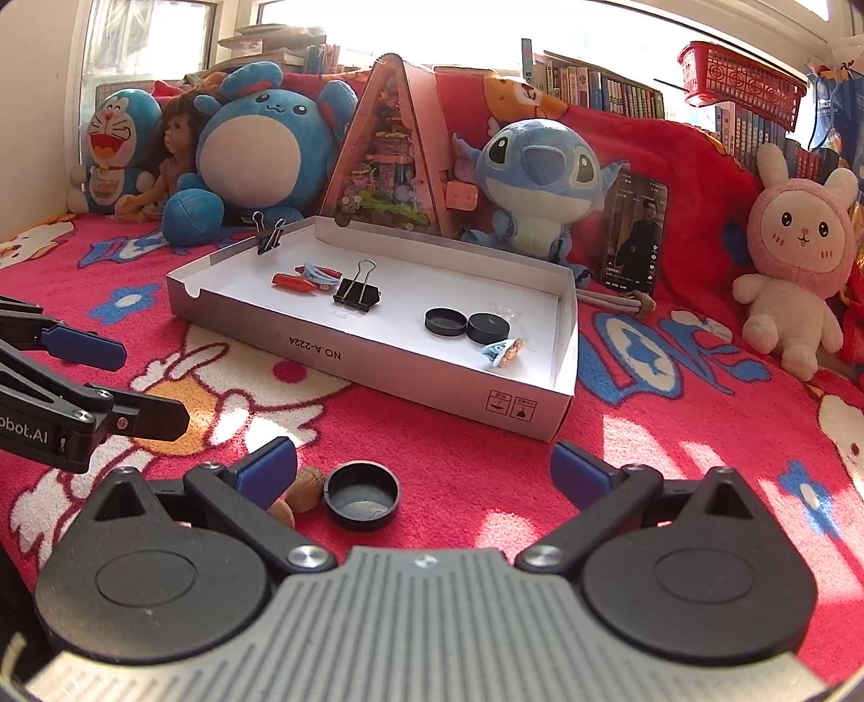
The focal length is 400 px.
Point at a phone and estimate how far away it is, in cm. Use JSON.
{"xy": [634, 242], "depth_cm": 45.7}
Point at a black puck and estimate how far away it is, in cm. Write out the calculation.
Pixel: (487, 328)
Endpoints: (467, 329), (509, 329)
Span in pixels = 509 - 467 = 42 px
Real span ≈ 3.3 cm
Depth = focal length · real span / span in pixels = 400 · 3.3 / 42 = 31.4 cm
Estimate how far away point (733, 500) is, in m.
0.065
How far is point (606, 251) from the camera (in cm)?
46.6
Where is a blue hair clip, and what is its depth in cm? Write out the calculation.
Pixel: (502, 352)
Endpoints: (486, 358), (520, 348)
Span in pixels = √((520 - 486)² + (358 - 348)²) = 35 px
Real span ≈ 2.5 cm
Depth = focal length · real span / span in pixels = 400 · 2.5 / 35 = 28.6 cm
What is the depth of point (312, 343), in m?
0.237
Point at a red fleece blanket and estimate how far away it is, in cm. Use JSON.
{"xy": [673, 393], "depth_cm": 27.1}
